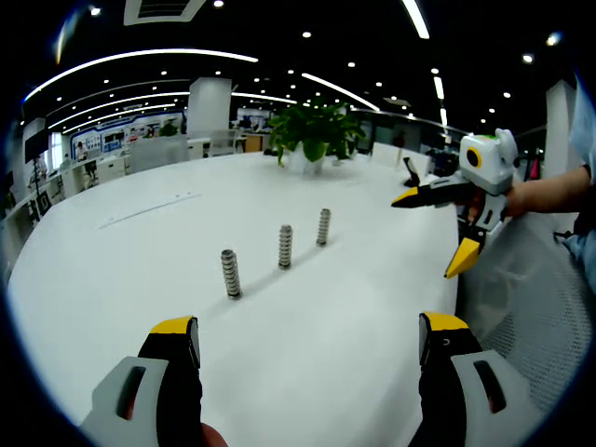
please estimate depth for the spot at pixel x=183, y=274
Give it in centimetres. Roughly 21.4 cm from the viewpoint.
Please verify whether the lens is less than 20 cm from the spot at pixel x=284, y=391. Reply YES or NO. YES
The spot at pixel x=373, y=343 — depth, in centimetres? It's roughly 16.0 cm from the lens.
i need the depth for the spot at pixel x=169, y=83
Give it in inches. Roughly 136.2 in.
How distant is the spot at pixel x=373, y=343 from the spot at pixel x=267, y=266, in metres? Straight line: 0.160 m.
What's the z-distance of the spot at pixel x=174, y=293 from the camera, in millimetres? The depth is 183 mm.
